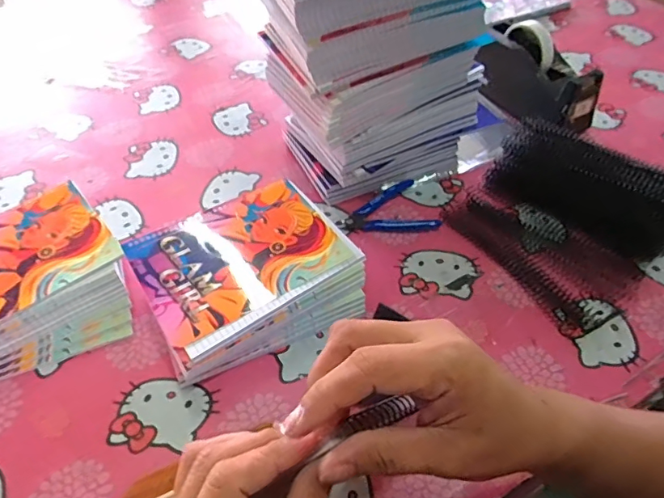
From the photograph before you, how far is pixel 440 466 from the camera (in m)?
0.209

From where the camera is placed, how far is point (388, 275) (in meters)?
0.560

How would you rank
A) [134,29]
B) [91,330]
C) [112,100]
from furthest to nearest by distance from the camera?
[134,29] > [112,100] > [91,330]

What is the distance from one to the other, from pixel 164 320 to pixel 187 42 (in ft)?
2.120

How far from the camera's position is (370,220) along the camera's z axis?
61.9 centimetres

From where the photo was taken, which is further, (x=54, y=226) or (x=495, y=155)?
(x=495, y=155)

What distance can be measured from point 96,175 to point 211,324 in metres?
0.345

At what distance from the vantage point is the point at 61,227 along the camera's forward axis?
547mm

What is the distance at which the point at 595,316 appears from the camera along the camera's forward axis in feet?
1.699

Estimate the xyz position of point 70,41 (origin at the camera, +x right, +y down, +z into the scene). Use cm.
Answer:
(-51.1, -40.7, 99.1)

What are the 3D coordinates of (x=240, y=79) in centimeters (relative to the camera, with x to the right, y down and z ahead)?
(-15.4, -28.7, 84.9)

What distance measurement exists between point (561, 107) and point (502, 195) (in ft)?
0.520

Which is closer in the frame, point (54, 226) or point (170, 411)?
point (170, 411)

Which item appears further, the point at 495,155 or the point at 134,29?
the point at 134,29

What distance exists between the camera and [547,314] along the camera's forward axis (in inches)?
20.65

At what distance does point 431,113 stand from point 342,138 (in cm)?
13.5

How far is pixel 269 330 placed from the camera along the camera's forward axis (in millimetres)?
489

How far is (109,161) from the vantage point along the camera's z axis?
2.322 ft

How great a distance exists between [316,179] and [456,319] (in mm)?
251

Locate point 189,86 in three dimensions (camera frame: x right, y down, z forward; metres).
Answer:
(-0.235, -0.268, 0.832)

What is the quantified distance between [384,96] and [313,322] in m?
0.263

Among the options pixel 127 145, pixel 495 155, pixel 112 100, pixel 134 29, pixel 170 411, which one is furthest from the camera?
pixel 134 29

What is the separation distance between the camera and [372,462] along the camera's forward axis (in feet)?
0.686
